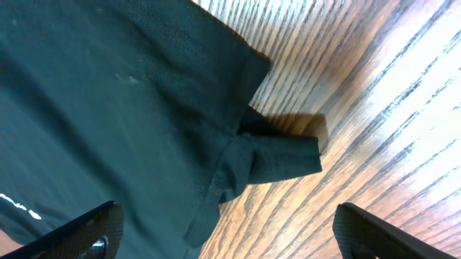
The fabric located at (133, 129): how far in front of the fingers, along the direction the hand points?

About 7.6 cm.

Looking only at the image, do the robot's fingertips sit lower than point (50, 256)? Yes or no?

No.

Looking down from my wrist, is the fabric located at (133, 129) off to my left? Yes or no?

Yes.

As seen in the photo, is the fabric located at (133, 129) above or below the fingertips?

Above.

